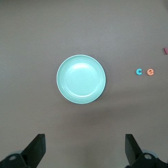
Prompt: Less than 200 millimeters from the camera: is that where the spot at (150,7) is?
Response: no

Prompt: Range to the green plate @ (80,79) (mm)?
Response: Approximately 562 millimeters.

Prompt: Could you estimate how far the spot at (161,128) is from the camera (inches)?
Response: It's 22.0 inches away.

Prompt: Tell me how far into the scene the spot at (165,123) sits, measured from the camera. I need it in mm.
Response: The depth is 553 millimeters.

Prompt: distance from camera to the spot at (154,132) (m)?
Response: Roughly 0.564 meters from the viewpoint.

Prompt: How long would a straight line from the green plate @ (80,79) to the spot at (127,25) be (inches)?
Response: About 11.0 inches.

